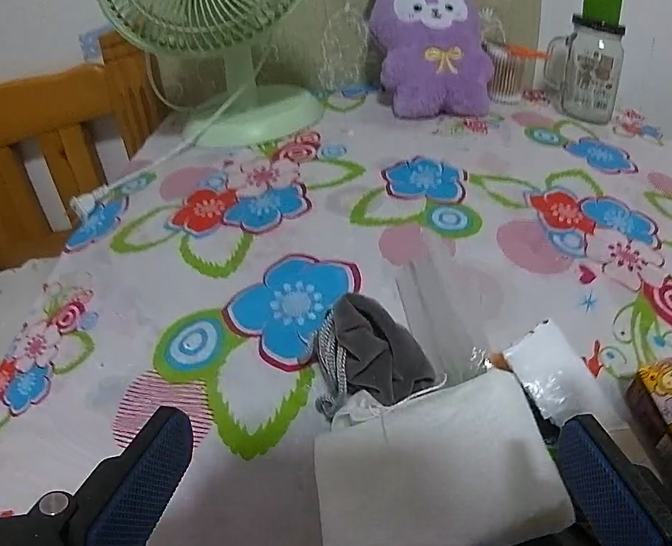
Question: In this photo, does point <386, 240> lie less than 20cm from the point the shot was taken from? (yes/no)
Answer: no

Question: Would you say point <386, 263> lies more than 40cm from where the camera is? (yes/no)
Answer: no

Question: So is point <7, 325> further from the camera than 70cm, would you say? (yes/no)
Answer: no

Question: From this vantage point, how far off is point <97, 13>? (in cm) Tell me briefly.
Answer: Somewhere near 49.2cm.

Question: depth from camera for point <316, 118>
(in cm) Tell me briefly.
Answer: Close to 50.1cm.

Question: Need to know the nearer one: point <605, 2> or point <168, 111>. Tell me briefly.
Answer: Point <605, 2>, it seems.

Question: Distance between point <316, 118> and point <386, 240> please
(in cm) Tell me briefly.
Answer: Around 25.5cm.

